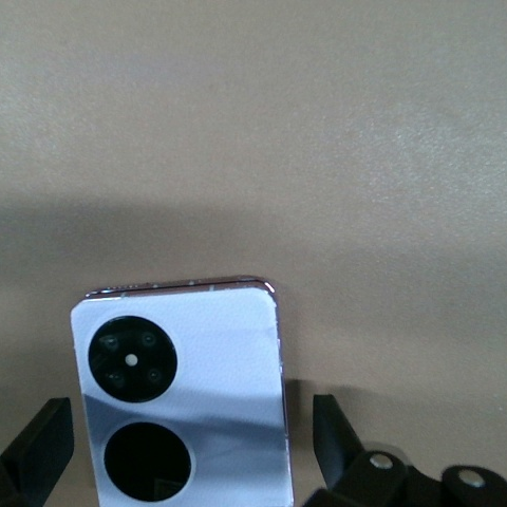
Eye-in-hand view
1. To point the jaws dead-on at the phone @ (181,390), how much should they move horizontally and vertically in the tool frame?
Left by 0.3 cm, up by 1.7 cm
